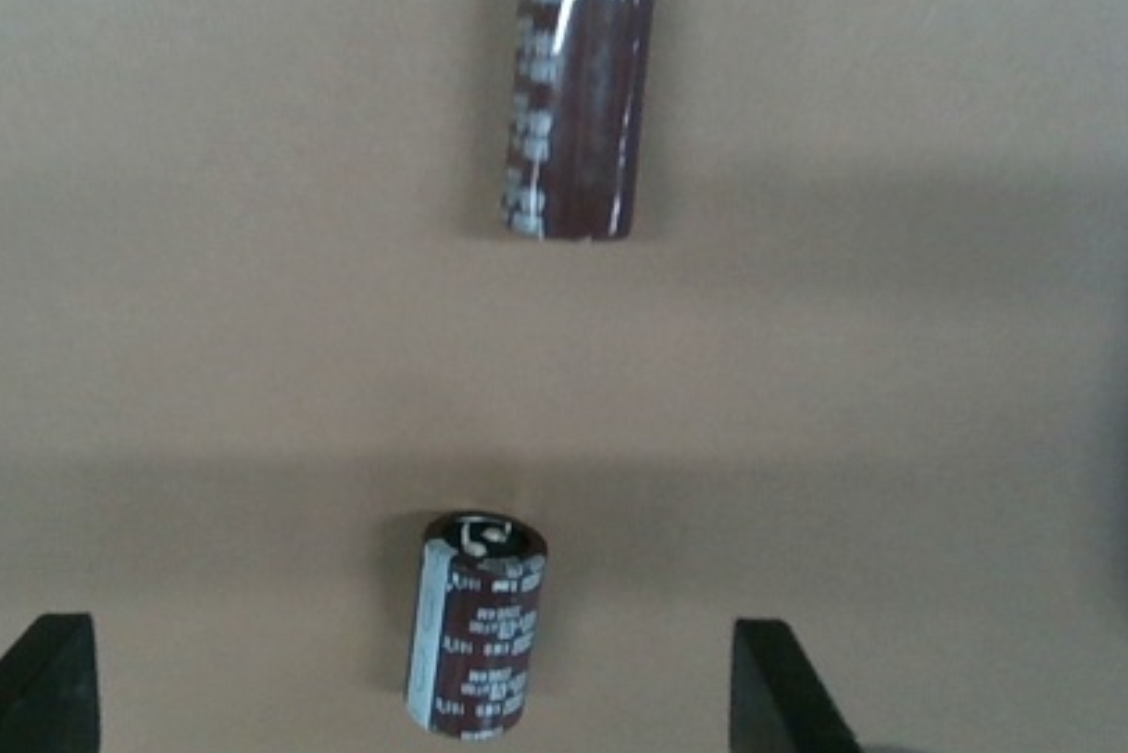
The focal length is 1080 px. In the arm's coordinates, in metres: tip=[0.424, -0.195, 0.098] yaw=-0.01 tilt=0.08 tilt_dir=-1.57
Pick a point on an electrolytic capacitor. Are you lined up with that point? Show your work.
Electrolytic capacitor: at (479, 626)
Spot straight below the gripper: (439, 447)
Gap right in the picture ≈ 0.009 m
Gap up in the picture ≈ -0.034 m
Picture right, in the arm's axes = (cos(yaw), sin(yaw)) = (cos(-0.01), sin(-0.01)) = (1.000, -0.010)
Picture up, in the arm's axes = (-sin(yaw), cos(yaw)) = (0.010, 1.000)
Move = gap right × picture right + gap up × picture up = 0.009 × (1.000, -0.010) + (-0.034) × (0.010, 1.000) = (0.009, -0.034) m
Goal = tip + move = (0.424, -0.195) + (0.009, -0.034) = (0.433, -0.229) m
Distance to move = √(0.009² + (-0.034)²) = 0.035 m
Lined up (within 0.02 m)? 0.035 ≥ 0.02, so no
